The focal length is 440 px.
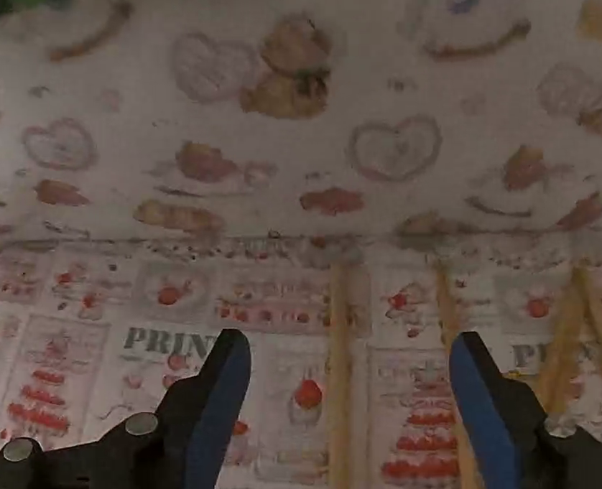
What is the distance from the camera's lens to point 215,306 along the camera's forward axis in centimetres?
19.9

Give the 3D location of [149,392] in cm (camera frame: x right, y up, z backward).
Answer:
(-6.6, -6.4, -17.5)

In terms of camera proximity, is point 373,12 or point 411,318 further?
point 411,318

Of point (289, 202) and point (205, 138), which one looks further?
point (289, 202)

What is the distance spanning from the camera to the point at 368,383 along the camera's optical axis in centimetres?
17.1

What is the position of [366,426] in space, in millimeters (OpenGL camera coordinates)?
(24, -71, -160)

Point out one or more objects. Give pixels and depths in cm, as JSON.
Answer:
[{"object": "patterned cloth", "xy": [59, 392], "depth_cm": 17.6}]

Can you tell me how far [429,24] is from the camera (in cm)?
12.1

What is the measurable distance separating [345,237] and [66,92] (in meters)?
0.138

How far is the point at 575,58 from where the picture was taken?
12.4cm

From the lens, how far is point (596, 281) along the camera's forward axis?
0.610ft

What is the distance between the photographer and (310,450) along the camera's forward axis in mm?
156

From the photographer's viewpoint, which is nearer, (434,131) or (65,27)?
(65,27)

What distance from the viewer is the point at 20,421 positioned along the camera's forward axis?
0.166m

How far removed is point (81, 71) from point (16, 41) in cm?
3.0

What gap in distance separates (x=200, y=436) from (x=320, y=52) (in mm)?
113

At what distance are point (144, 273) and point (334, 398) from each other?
113 mm

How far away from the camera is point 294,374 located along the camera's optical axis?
0.177m
